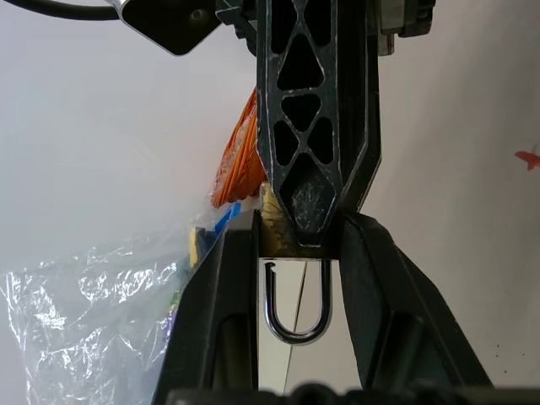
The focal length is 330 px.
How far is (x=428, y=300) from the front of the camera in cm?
6.3

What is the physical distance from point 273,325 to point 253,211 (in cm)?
3.4

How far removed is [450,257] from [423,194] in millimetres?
48

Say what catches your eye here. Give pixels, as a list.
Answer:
- silvery shackle (326,295)

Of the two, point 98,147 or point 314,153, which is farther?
point 98,147

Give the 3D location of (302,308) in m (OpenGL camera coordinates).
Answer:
(0.030, -0.094, -0.302)

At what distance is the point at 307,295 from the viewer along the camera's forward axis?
0.989ft

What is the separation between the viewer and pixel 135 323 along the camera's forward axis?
1.590 ft

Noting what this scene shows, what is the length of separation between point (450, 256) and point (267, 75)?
0.451 feet

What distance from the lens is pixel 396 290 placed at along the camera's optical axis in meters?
0.06

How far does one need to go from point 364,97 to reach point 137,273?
50.8 cm

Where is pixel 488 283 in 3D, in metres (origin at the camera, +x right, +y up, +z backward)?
(0.095, -0.034, -0.142)

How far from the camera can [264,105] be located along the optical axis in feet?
0.27

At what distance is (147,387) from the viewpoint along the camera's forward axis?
0.46 m

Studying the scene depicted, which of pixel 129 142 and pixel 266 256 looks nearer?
pixel 266 256

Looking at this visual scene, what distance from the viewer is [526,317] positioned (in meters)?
0.12

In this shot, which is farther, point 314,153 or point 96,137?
point 96,137

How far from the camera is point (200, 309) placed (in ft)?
0.20
